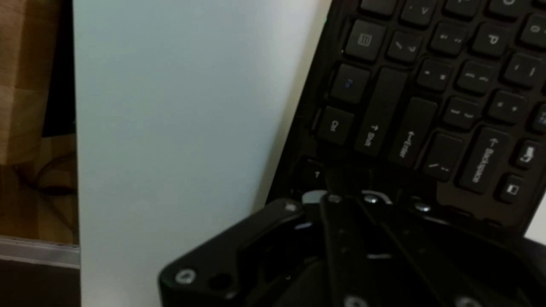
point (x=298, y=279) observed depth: 9cm
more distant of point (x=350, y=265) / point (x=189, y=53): Point (x=189, y=53)
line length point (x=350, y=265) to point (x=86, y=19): 22cm
